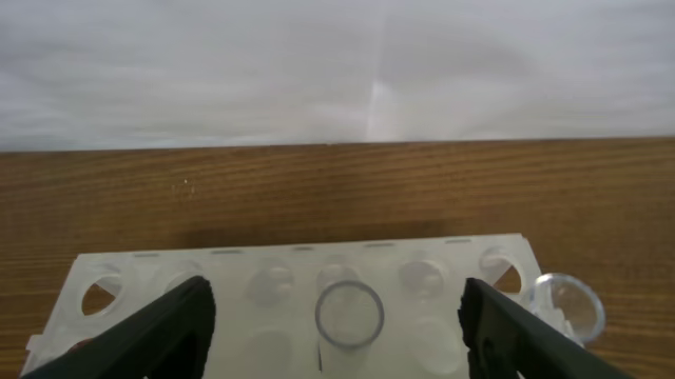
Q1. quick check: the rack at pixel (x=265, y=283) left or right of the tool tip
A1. Left

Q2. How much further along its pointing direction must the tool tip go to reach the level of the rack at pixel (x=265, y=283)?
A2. 22 millimetres

